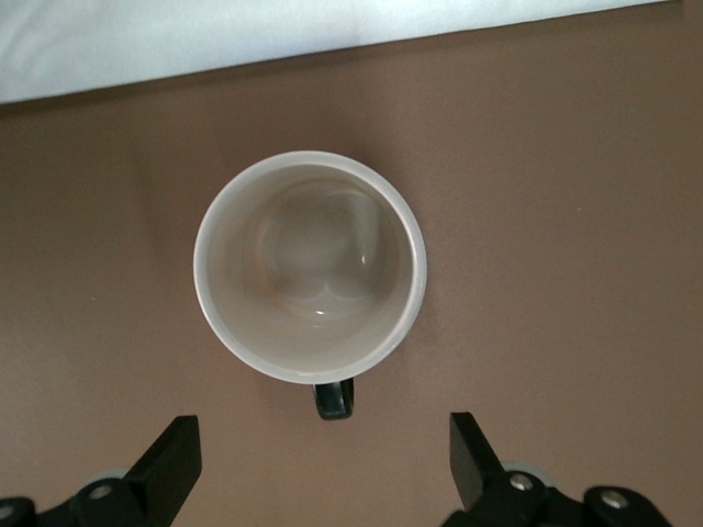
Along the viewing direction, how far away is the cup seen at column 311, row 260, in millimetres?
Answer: 256 millimetres
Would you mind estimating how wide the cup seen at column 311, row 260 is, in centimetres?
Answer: 10 centimetres
